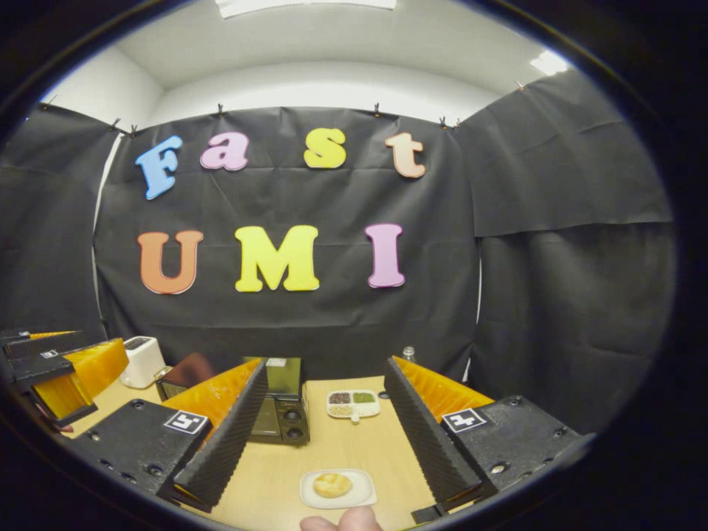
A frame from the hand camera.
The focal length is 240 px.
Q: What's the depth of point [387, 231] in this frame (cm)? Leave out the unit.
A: 102.0
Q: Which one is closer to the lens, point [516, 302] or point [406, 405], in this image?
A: point [406, 405]
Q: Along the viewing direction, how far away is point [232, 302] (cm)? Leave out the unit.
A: 87.7
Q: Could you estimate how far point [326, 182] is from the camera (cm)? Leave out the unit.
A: 97.7
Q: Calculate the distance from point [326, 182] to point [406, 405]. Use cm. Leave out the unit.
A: 101.8
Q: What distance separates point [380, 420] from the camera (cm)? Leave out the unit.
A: 52.2
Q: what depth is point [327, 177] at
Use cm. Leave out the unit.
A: 97.8
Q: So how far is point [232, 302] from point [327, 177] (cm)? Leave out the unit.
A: 73.6
